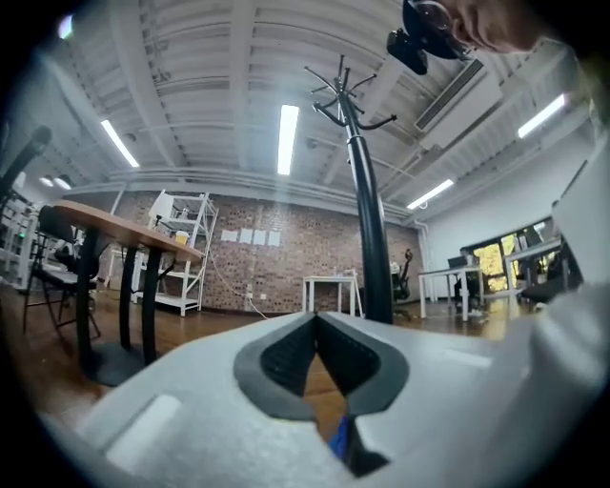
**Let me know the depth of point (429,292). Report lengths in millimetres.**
Maybe 3064 millimetres.

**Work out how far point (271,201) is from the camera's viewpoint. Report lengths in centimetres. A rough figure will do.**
Roughly 280 centimetres from the viewpoint.

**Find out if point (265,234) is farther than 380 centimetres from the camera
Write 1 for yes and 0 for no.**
0

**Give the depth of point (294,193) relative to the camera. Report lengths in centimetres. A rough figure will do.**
Looks like 291 centimetres.

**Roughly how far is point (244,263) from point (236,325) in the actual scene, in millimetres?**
They're about 1072 millimetres apart.

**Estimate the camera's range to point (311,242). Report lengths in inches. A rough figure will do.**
The camera is 109 inches from point (311,242).

